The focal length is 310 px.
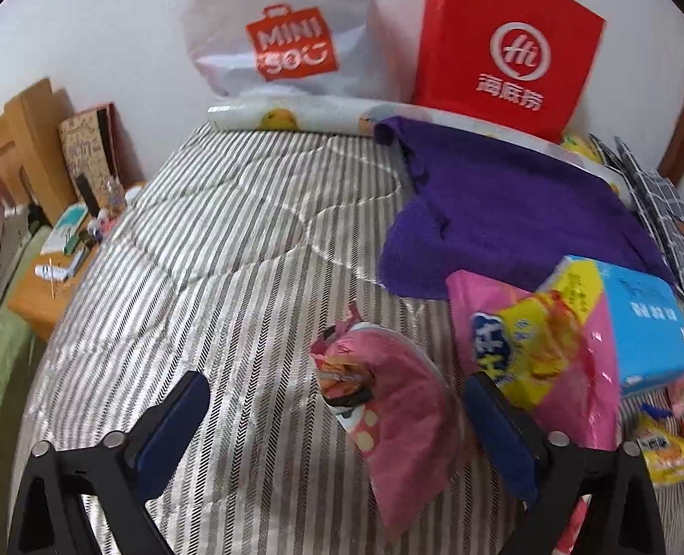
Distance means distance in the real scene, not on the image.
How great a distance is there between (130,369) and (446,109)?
1.421 ft

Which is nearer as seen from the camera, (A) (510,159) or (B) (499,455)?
(B) (499,455)

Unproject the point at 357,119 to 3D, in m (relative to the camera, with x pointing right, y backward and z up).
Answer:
(0.018, -0.302, 0.172)

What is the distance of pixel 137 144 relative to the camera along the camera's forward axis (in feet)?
1.639

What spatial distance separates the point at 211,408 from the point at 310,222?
0.486 feet

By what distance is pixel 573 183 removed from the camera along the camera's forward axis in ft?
1.017

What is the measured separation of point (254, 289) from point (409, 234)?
9.8 cm

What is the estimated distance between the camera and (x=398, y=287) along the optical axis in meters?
0.185

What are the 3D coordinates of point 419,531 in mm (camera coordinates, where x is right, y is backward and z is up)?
(36, -101, -116)

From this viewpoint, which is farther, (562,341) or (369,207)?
(369,207)

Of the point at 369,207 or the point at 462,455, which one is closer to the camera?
the point at 462,455

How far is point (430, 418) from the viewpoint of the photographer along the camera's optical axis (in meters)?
0.094

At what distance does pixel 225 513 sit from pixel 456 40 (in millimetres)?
471

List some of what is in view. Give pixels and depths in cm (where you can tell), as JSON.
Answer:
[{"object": "white plastic bag", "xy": [287, 26]}, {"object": "pink snack bag", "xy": [392, 414], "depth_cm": 9.7}, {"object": "red paper bag", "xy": [506, 41]}, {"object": "purple cloth", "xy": [506, 210], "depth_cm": 25.9}, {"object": "yellow-and-pink bag", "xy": [540, 349], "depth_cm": 10.9}, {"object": "wooden bedside table", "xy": [37, 299]}]

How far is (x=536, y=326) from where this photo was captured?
111 millimetres

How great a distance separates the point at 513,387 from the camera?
10.8cm

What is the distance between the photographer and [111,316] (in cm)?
15.7

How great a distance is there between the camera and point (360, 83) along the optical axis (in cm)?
30.0
